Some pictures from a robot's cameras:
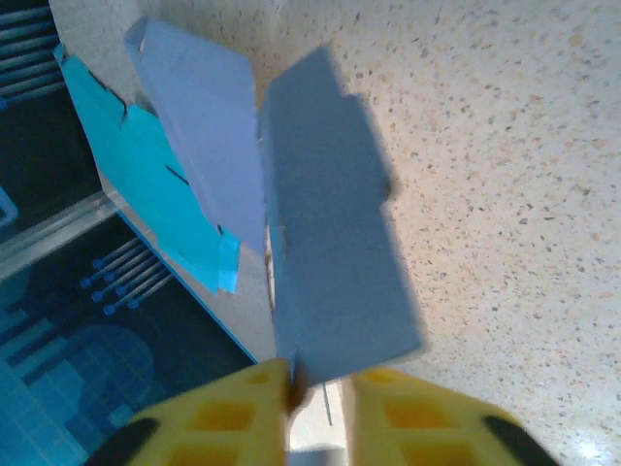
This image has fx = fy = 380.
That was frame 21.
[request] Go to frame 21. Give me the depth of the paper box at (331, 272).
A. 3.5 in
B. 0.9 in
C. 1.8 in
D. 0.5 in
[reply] A. 3.5 in
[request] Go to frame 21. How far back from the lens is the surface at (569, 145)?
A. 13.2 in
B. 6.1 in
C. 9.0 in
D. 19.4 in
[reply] B. 6.1 in
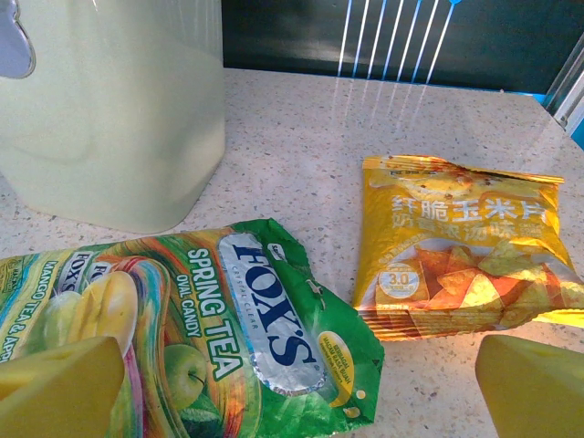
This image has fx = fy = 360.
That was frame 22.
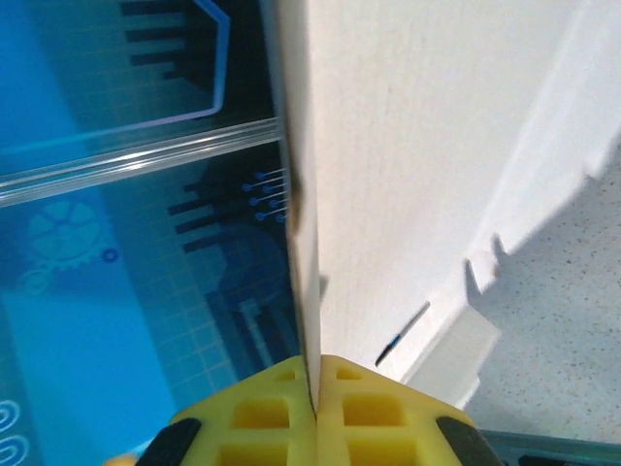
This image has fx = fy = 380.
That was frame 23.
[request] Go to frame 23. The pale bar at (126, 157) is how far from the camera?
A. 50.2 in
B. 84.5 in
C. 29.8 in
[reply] C. 29.8 in
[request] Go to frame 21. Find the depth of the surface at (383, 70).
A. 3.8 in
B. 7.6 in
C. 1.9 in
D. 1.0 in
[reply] B. 7.6 in
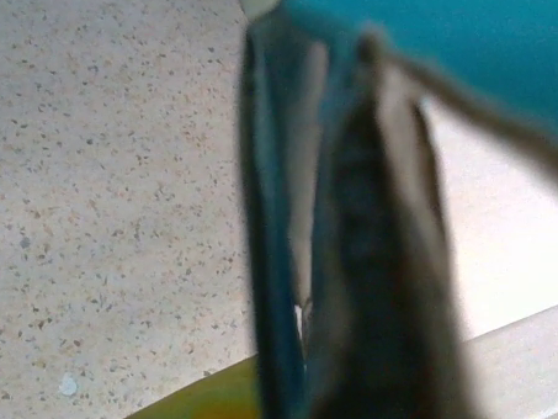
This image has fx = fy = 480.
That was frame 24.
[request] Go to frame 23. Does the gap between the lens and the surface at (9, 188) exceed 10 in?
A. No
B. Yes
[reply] B. Yes
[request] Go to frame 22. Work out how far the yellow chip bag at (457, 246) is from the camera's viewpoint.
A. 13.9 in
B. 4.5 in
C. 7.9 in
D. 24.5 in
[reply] C. 7.9 in
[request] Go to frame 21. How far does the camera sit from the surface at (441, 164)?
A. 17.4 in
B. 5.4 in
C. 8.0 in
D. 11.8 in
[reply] C. 8.0 in
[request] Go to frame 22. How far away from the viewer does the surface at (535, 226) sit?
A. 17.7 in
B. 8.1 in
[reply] B. 8.1 in
